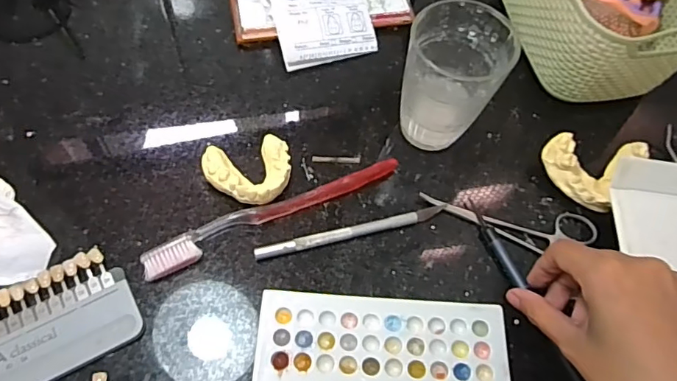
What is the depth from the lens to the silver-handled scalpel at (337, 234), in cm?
35.4
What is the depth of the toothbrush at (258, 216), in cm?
35.7
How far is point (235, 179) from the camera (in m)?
0.36
